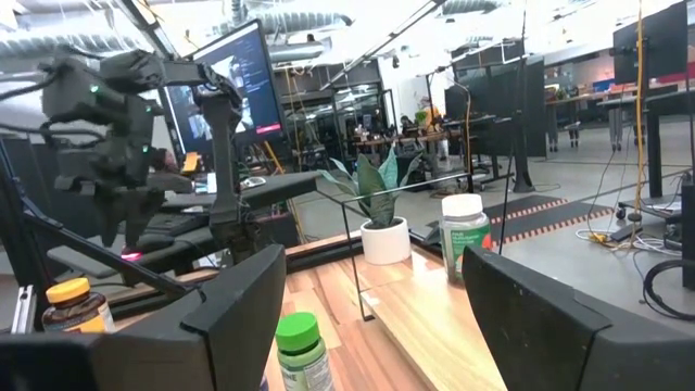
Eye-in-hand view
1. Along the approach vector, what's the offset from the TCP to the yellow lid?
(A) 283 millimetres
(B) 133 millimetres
(B)
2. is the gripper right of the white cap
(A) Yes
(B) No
(B)
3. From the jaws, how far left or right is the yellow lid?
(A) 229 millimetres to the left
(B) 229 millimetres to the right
(A)
